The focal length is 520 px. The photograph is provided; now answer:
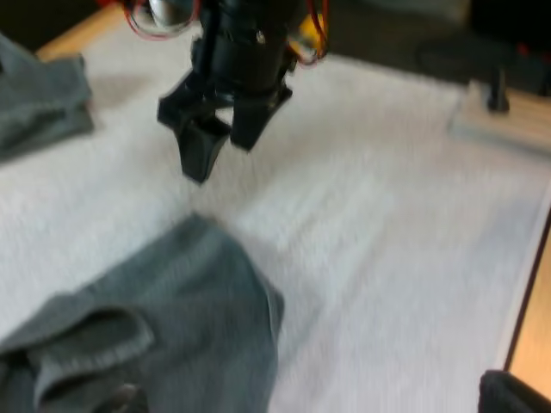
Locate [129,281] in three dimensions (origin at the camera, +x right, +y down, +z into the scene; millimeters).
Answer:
(-119, 50, 400)

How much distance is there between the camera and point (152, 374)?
14.08 inches

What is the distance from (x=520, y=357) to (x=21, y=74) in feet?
1.685

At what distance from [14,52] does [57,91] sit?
0.069 metres

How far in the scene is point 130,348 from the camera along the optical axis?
36.7cm

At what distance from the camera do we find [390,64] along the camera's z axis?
88.1 cm

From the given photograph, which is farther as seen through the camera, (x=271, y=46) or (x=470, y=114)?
(x=470, y=114)

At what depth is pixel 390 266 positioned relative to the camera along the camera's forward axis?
1.363 feet

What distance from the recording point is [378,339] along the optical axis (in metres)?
0.375

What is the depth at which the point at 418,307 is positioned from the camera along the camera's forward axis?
39.1 centimetres

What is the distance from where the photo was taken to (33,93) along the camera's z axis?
51.6cm

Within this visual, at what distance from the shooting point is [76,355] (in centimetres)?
36.1

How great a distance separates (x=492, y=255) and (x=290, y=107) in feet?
0.815

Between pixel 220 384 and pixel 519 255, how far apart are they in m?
0.252

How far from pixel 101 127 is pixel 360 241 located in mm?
278

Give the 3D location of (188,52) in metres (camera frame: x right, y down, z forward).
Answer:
(-0.113, -0.189, 0.609)

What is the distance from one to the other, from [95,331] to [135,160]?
6.89 inches

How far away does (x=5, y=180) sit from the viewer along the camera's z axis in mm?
466

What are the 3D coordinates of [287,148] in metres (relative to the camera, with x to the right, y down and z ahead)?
(0.001, -0.065, 0.504)
